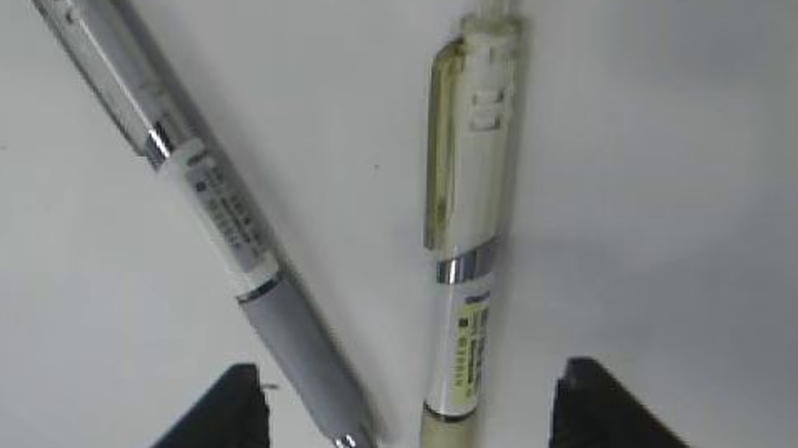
Query: Relative to the claw's center line in the wrist camera, how far up or down is the pen located at (470, 99)?
Result: 0.031 meters up.
Query: Question for the scene: gripper goes 0.08 meters ahead in its facing direction — is the pen located at (470, 99) still beyond it? True or false?
Result: False.
Query: Looking at the image, how far left or right of the fingertips is the pen located at (470, 99)?
Result: 0.013 meters right.
